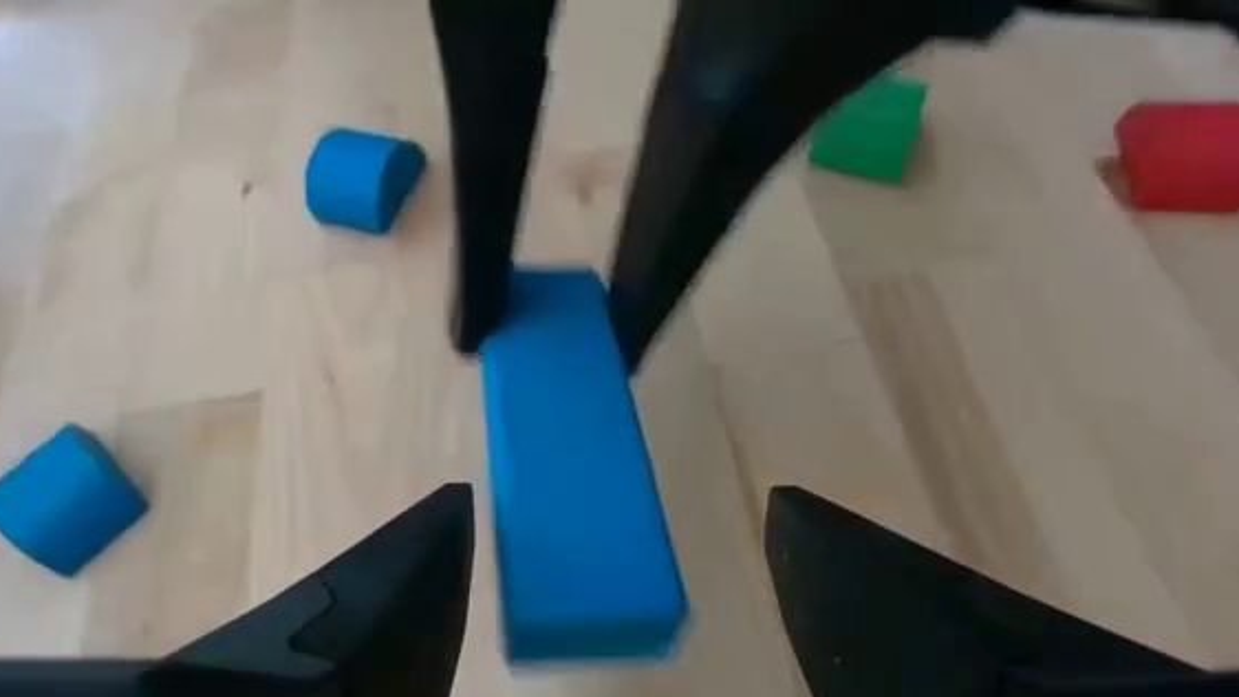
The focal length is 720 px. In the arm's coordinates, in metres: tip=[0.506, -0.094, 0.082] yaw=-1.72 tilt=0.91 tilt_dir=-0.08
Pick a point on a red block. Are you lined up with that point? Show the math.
Red block: pixel (1182, 140)
Where the gripper would land, going straight down: (620, 529)
Offset right in the picture ≈ 0.175 m
Offset up in the picture ≈ 0.138 m
Picture right, in the arm's axes = (cos(yaw), sin(yaw)) = (cos(-1.72), sin(-1.72)) = (-0.149, -0.989)
Picture up, in the arm's axes = (-sin(yaw), cos(yaw)) = (0.989, -0.149)
Move = offset right × picture right + offset up × picture up = 0.175 × (-0.149, -0.989) + 0.138 × (0.989, -0.149) = (0.110, -0.194) m
New position = tip + move = (0.506, -0.094) + (0.110, -0.194) = (0.616, -0.288) m
Length of the move = √(0.110² + (-0.194)²) = 0.223 m
Lined up (within 0.02 m)? 0.223 ≥ 0.02, so no
